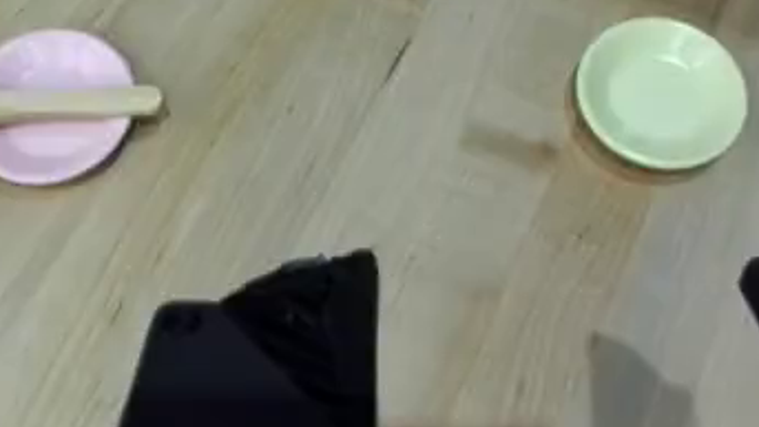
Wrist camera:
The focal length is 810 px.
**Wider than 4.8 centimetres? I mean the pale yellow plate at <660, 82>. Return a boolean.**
true

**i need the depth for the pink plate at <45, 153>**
about 36.7 centimetres

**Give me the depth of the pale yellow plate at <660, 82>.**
about 38.6 centimetres

